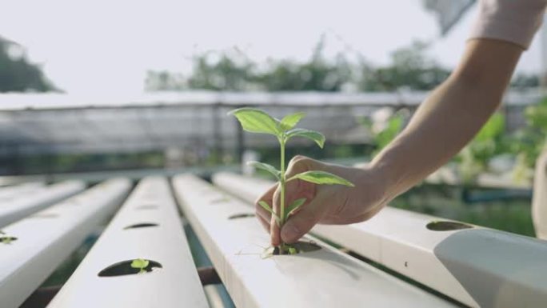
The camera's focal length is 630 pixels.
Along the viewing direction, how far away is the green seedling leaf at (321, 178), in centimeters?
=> approximately 68.6 cm
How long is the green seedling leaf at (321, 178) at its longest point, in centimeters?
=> approximately 6.9 cm
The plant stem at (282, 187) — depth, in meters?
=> approximately 0.714 m
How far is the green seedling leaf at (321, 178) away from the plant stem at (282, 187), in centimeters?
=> approximately 5.1 cm
